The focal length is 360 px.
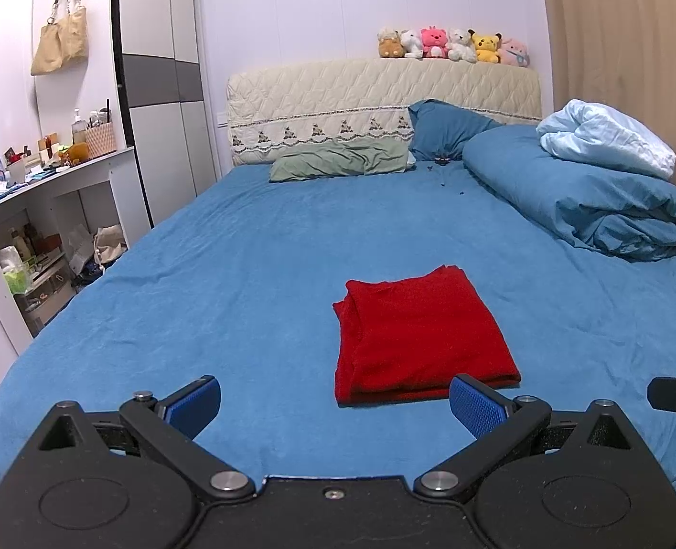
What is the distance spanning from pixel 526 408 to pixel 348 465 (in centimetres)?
28.2

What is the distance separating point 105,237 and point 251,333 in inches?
37.45

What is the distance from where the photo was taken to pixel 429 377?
0.408m

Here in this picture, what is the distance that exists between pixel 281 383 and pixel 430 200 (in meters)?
0.821

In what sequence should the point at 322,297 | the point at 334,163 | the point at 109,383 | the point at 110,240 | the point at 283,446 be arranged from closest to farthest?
the point at 283,446 → the point at 109,383 → the point at 322,297 → the point at 110,240 → the point at 334,163

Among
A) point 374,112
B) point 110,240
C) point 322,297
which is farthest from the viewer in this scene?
point 374,112

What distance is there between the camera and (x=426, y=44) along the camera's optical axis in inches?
62.71

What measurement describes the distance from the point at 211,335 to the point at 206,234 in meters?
0.491

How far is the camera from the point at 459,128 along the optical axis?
1.549 m

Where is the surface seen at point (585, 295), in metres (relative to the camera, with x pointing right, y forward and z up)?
(0.454, 0.537, -0.030)

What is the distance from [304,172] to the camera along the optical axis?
1472mm

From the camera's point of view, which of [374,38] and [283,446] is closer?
[283,446]

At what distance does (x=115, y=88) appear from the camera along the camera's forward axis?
1001mm

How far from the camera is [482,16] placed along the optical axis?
1.516 m

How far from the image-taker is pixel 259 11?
1.589 m

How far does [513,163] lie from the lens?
3.092 ft

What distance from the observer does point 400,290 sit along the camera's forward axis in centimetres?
59.3

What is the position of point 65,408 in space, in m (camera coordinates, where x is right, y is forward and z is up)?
(-0.079, 0.075, -0.037)

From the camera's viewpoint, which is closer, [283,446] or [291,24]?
[283,446]

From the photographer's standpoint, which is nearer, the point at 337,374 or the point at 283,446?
the point at 283,446

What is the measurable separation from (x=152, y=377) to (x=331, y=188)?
3.291 ft

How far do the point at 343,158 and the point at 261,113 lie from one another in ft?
2.110

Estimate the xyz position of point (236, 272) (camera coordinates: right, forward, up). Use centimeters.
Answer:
(-21.3, 72.7, 0.6)
